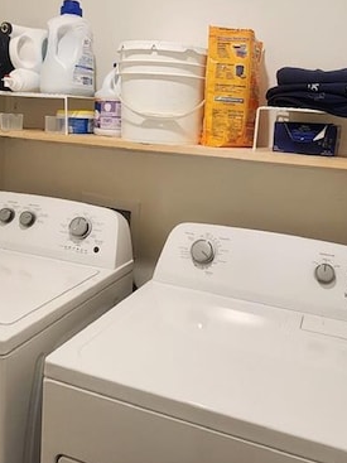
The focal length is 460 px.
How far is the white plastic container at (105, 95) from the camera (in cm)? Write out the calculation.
Opposite edges: (113, 63), (113, 136)
Physical size ~ 22.5 cm
Size in pixels = 136 - 63 = 73 px
Depth = focal length * physical size / size in pixels = 460 * 22.5 / 73 = 141.8 cm
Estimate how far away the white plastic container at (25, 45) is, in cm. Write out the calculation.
Opposite edges: (29, 27), (23, 69)
Physical size ~ 13.8 cm
Size in pixels = sqrt((29 - 23)**2 + (69 - 27)**2) = 42 px
Depth = focal length * physical size / size in pixels = 460 * 13.8 / 42 = 151.1 cm
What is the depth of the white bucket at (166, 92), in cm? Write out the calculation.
Opposite edges: (161, 42), (161, 144)
Physical size ~ 28.7 cm
Size in pixels = 144 - 42 = 102 px
Depth = focal length * physical size / size in pixels = 460 * 28.7 / 102 = 129.4 cm
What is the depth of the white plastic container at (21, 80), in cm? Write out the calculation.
Opposite edges: (3, 80), (39, 80)
Physical size ~ 11.8 cm
Size in pixels = 39 - 3 = 36 px
Depth = focal length * physical size / size in pixels = 460 * 11.8 / 36 = 150.8 cm
